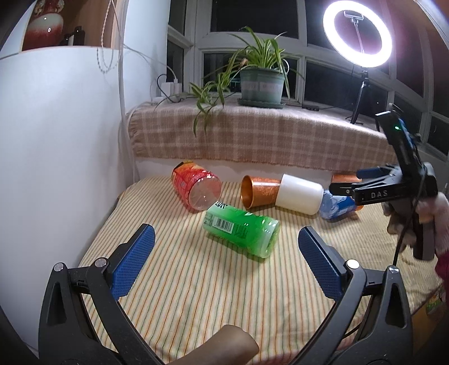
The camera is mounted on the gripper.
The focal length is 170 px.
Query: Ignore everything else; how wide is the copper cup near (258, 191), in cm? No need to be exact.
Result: Somewhere near 6 cm.
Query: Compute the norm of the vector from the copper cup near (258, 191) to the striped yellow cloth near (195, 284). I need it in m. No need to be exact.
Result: 0.21 m or so.
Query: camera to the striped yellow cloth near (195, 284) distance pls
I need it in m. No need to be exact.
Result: Somewhere near 0.22 m.
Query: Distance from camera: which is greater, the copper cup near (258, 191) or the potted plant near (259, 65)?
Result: It would be the potted plant.
